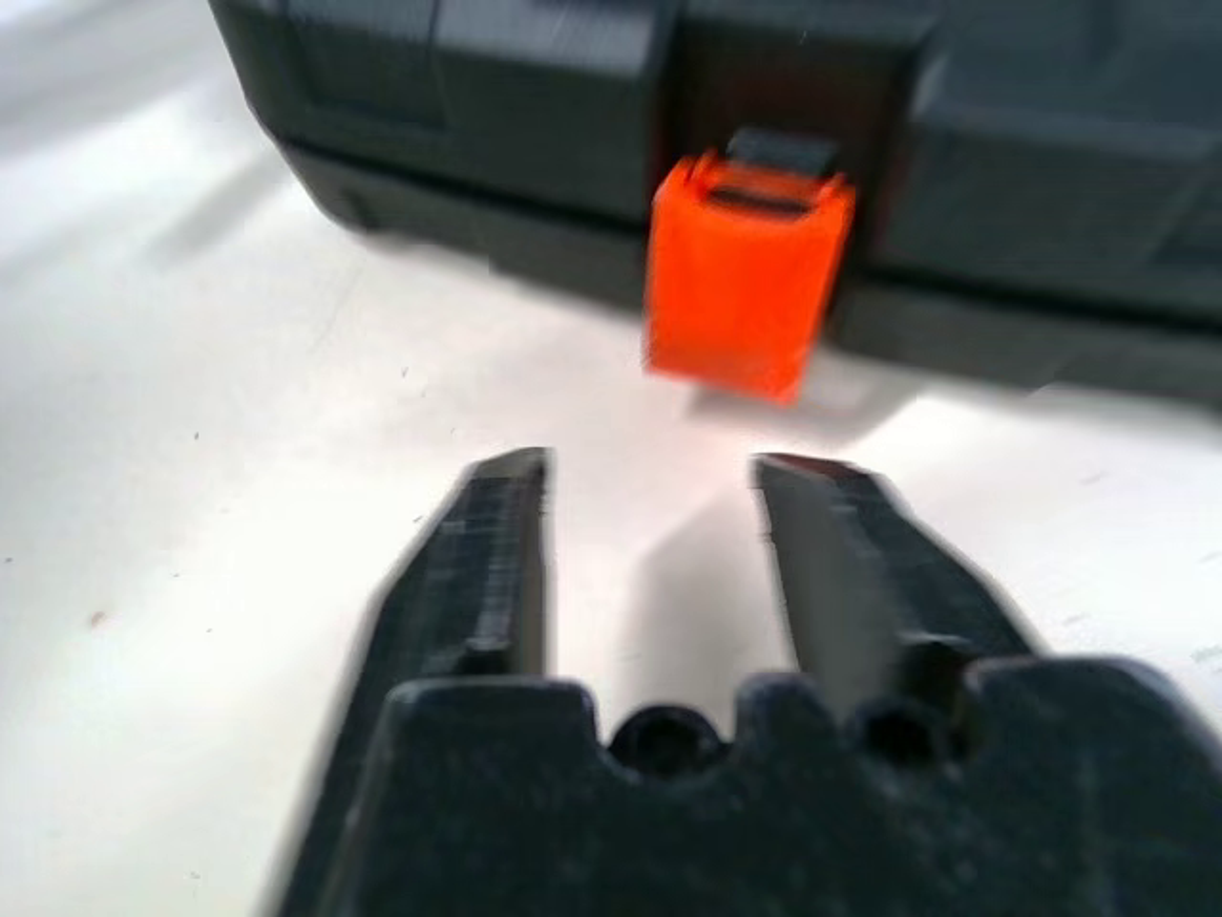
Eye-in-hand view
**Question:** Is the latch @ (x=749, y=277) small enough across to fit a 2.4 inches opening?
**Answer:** Yes.

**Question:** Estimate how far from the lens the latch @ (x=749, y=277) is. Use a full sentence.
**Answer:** The z-distance from the camera to the latch @ (x=749, y=277) is 11.0 centimeters.

